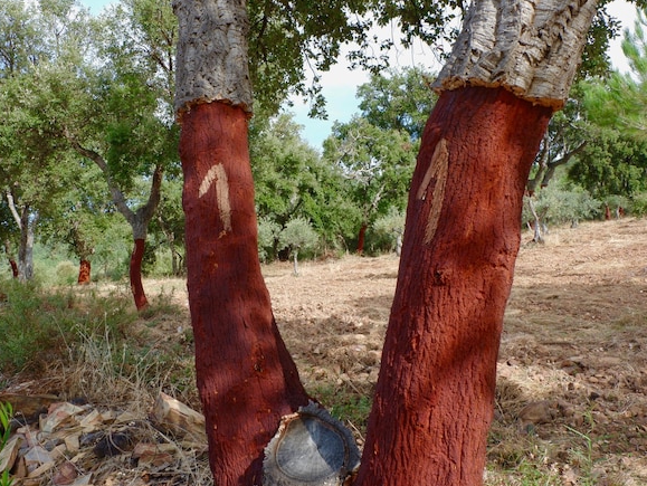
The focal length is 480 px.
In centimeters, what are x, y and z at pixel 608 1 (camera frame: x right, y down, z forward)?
(273, -231, 464)

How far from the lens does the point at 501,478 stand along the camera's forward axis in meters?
2.22

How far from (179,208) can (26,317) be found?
14946 mm

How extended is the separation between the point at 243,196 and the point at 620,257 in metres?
10.7

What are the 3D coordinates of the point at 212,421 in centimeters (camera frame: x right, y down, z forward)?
(-42, 67, 182)

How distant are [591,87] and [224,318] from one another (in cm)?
1095

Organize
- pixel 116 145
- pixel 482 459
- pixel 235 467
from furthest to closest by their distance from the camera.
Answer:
1. pixel 116 145
2. pixel 235 467
3. pixel 482 459

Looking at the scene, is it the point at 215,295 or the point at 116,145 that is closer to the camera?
the point at 215,295

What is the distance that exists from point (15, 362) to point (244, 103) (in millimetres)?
3055

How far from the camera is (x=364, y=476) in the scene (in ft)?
4.74

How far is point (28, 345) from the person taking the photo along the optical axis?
3.71 meters

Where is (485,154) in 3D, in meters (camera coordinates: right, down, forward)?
(0.42, -0.23, 1.27)

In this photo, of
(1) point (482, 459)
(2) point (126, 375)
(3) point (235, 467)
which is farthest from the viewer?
(2) point (126, 375)

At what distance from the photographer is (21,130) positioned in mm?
8729

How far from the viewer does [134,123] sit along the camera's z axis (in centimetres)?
764

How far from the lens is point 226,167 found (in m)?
2.01

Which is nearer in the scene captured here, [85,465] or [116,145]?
[85,465]

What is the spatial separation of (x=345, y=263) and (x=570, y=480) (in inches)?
631

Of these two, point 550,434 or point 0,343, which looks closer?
point 550,434

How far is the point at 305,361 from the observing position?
421cm

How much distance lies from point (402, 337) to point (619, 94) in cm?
1007

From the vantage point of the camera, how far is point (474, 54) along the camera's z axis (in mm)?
1263

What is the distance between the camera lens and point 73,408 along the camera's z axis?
9.87 feet
